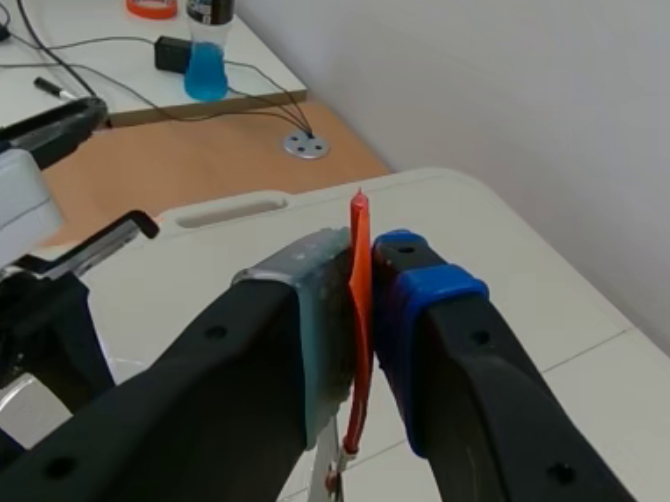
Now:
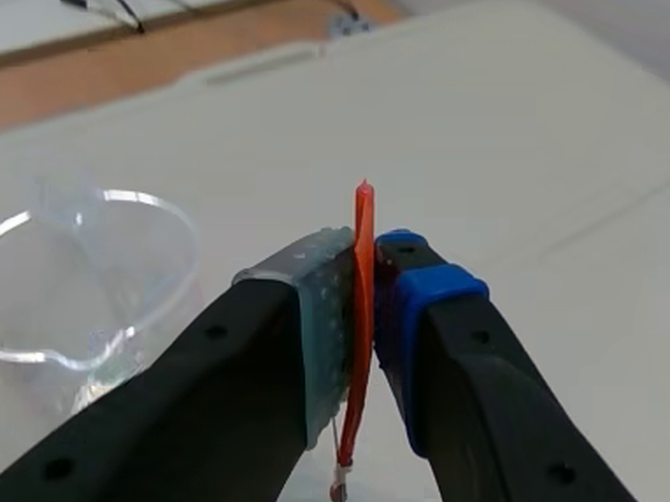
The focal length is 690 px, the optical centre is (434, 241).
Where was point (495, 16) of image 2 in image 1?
[436, 184]
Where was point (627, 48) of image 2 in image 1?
[545, 212]
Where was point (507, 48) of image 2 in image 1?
[444, 216]
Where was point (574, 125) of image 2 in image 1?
[491, 296]
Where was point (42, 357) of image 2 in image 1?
hidden
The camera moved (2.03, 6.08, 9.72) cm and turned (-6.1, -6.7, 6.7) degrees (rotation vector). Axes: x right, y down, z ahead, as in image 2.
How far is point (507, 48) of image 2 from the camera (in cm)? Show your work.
Match in image 1: (444, 216)
Lens distortion: small
Without the rotation = (444, 216) rotated by (6.1, 6.7, -6.7) degrees = (518, 136)
Disparity in y = 136 - 48 = 88 px
Pixels from centre = 136 - 241 = -105 px
Depth = (focal length × move down - pixels from centre × move ahead) / disparity = (690 × 6.08 - (-105) × 9.72) / 88 = (4195.2 - (-1020.6)) / 88 = 5215.8 / 88 = 59.3 cm
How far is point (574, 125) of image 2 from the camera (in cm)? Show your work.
Match in image 1: (491, 296)
Lens distortion: small
Without the rotation = (491, 296) rotated by (6.1, 6.7, -6.7) degrees = (575, 211)
Disparity in y = 211 - 125 = 86 px
Pixels from centre = 211 - 241 = -30 px
Depth = (focal length × move down - pixels from centre × move ahead) / disparity = (690 × 6.08 - (-30) × 9.72) / 86 = (4195.2 - (-291.6)) / 86 = 4486.8 / 86 = 52.2 cm
